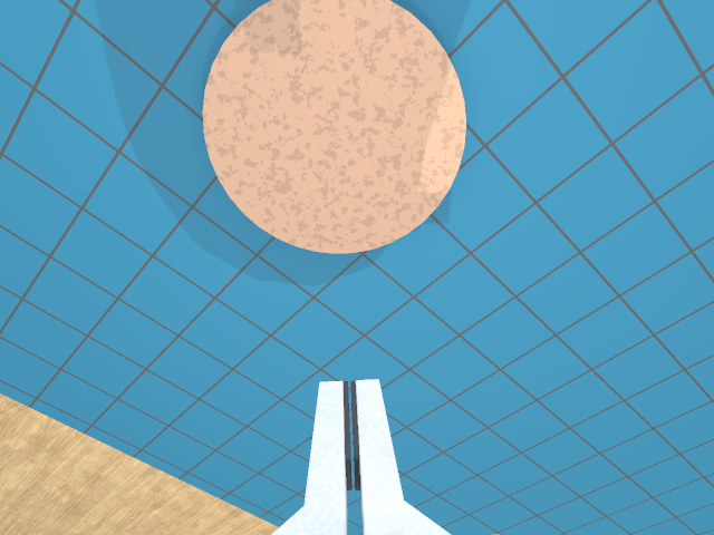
fingertip-to-coaster near (334,122) lateral offset ... left 0.003 m
the coaster near (334,122) forward distance from tips along the gripper's axis ... 0.077 m
the point at (711,66) forward offset from the gripper tips along the gripper's axis ... 0.073 m
lens-to-point at (38,351) distance ... 0.216 m
approach-axis distance from fingertips to the point at (649,456) ... 0.070 m
the point at (711,66) L/R of the gripper ... right
